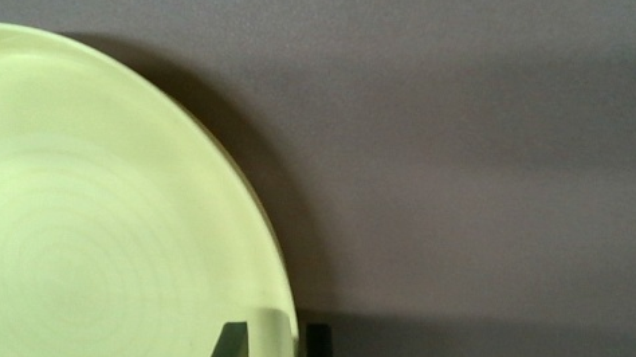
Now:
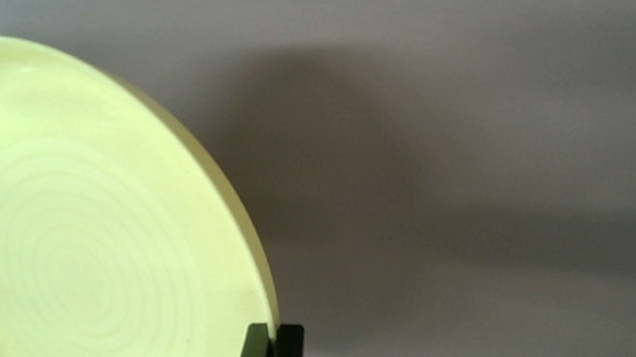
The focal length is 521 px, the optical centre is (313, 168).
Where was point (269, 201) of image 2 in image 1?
out of view
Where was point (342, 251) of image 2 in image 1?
out of view
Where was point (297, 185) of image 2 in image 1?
out of view
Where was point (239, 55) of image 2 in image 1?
out of view
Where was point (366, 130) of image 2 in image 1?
out of view
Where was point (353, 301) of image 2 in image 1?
out of view
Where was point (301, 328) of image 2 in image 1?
on the gripper
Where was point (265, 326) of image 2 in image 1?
on the gripper
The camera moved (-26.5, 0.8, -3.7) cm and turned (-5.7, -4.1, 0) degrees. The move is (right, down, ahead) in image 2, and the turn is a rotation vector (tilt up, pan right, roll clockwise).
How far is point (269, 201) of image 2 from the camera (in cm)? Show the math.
Match in image 1: out of view, so can't triangulate
Depth by eye ~ 31.1 cm
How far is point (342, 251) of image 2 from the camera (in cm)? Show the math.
Match in image 1: out of view, so can't triangulate
Depth by eye ~ 30.7 cm
